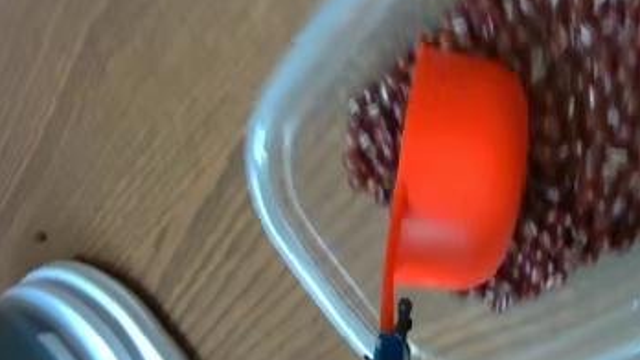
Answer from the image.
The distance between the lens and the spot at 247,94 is 27.8cm.
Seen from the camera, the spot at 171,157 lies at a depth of 31.9cm.
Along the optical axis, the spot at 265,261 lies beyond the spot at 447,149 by 15.4cm.
